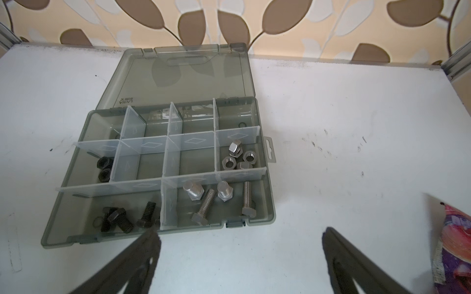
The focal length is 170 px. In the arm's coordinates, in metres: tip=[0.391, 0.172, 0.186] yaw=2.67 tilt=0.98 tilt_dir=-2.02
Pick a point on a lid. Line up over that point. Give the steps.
Lid: pixel (184, 74)
Spot straight below the gripper: (241, 243)
Error right in the picture ≈ -0.139 m
Error up in the picture ≈ 0.333 m
Picture right, in the arm's axes = (cos(yaw), sin(yaw)) = (cos(2.67), sin(2.67)) = (-0.891, 0.454)
Picture up, in the arm's axes = (-sin(yaw), cos(yaw)) = (-0.454, -0.891)
Move = error right × picture right + error up × picture up = -0.139 × (-0.891, 0.454) + 0.333 × (-0.454, -0.891) = (-0.027, -0.360) m
Target = tip + move = (0.391, 0.172) + (-0.027, -0.360) = (0.364, -0.188) m
Length of the move = √((-0.027)² + (-0.360)²) = 0.361 m
Lined up to begin with (within 0.02 m)? 0.361 ≥ 0.02, so no
